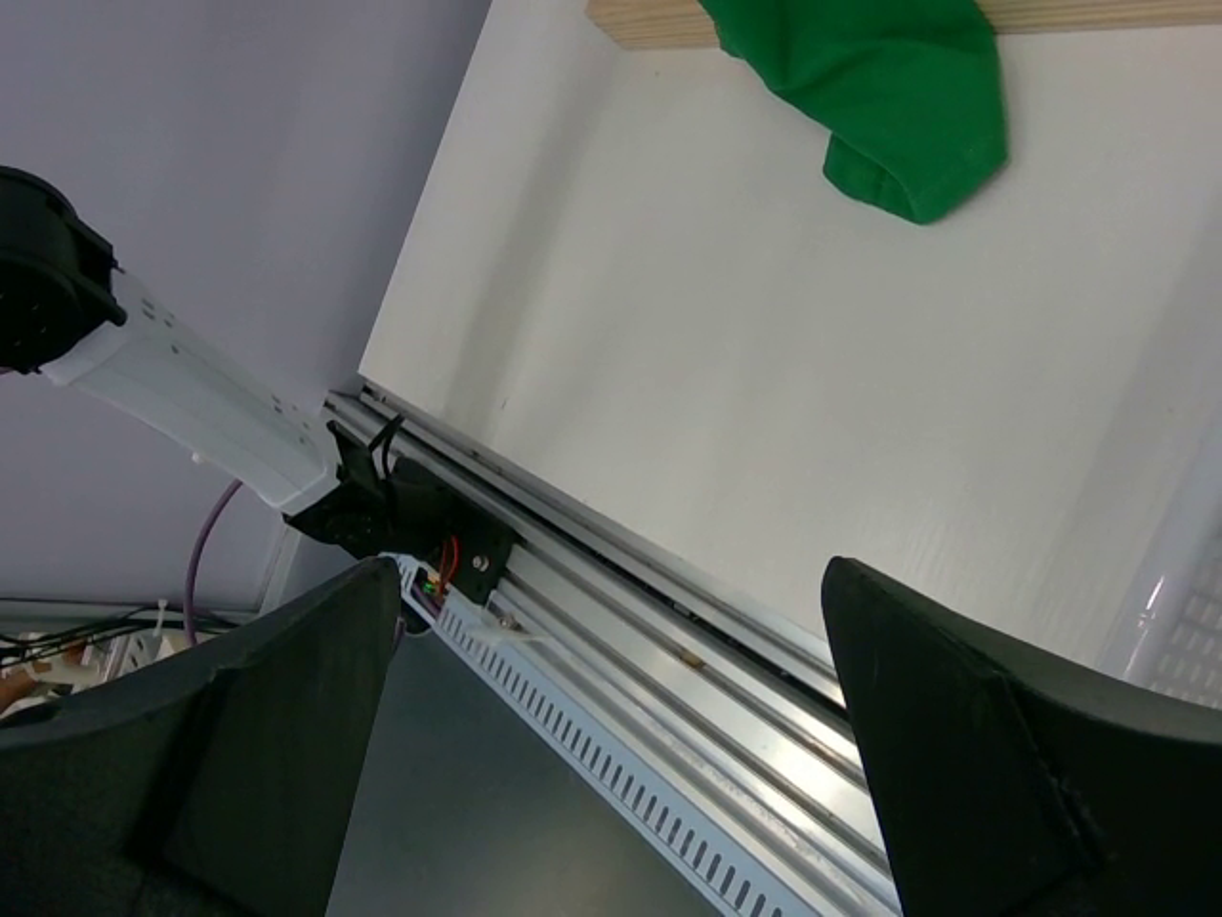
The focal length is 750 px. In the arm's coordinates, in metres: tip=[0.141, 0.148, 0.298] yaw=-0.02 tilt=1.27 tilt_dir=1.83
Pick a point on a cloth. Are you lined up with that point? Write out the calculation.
Cloth: pixel (898, 75)
Spot straight below the gripper: (1018, 634)
Error right in the image ≈ -0.008 m
Error up in the image ≈ 0.316 m
Image right, in the arm's axes = (cos(yaw), sin(yaw)) = (cos(-0.02), sin(-0.02)) = (1.000, -0.020)
Image up, in the arm's axes = (-sin(yaw), cos(yaw)) = (0.020, 1.000)
Move = error right * image right + error up * image up = -0.008 * (1.000, -0.020) + 0.316 * (0.020, 1.000) = (-0.002, 0.316) m
Target = tip + move = (0.141, 0.148) + (-0.002, 0.316) = (0.139, 0.464) m
Distance to move = sqrt((-0.002)^2 + 0.316^2) = 0.316 m
Lined up (within 0.02 m)? 0.316 >= 0.02, so no
